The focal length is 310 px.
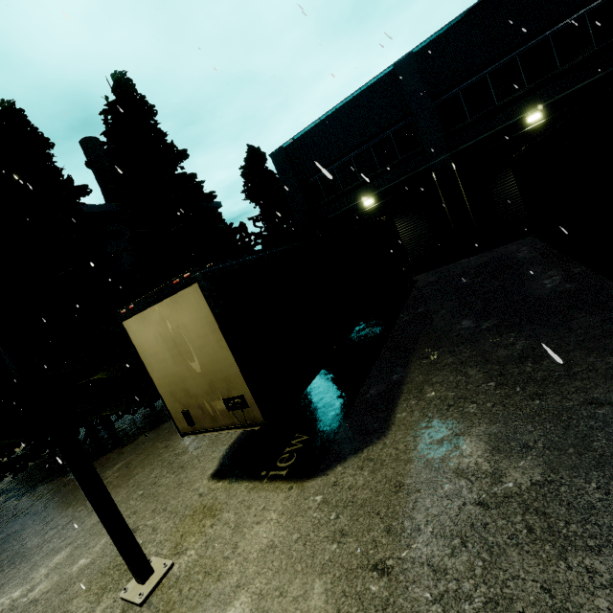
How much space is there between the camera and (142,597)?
3.87 metres

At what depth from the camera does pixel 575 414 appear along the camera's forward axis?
3.80 metres

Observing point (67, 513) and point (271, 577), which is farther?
point (67, 513)

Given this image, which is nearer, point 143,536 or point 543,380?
point 543,380

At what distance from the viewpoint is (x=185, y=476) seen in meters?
6.52

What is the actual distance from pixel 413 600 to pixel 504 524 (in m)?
1.11

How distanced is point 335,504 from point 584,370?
4058 millimetres

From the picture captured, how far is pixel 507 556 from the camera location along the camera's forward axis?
2680mm

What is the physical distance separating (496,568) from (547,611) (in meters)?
0.41

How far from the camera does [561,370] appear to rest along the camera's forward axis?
467 cm

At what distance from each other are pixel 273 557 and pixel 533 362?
16.2 ft

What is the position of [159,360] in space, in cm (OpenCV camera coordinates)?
(-250, 92, 522)

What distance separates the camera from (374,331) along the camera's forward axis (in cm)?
1061

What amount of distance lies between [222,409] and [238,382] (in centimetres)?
71

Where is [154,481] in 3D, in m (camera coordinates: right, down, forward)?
(-3.42, 3.94, 6.91)

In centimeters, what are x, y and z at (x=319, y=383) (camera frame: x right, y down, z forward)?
(35, 208, 826)

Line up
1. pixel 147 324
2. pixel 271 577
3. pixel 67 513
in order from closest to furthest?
1. pixel 271 577
2. pixel 147 324
3. pixel 67 513

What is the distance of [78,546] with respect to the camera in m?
5.71

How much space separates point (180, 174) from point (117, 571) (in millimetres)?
12862

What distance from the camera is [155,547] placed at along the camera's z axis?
477 cm

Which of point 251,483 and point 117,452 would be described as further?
point 117,452

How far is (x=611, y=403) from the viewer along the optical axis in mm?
3723

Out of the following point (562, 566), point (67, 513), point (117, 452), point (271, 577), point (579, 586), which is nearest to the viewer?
point (579, 586)
